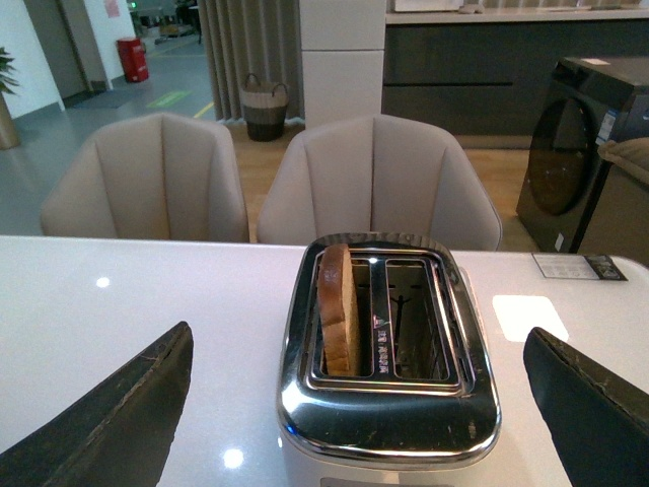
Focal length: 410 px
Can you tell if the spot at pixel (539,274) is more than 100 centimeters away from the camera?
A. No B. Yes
A
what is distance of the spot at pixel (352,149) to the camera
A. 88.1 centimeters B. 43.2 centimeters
A
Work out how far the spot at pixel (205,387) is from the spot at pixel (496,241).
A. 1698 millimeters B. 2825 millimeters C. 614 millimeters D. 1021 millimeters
C
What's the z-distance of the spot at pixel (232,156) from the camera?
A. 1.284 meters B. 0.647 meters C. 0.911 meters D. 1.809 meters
C
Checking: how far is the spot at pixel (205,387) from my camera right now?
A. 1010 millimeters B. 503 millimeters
B
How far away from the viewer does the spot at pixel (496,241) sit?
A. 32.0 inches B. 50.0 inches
A
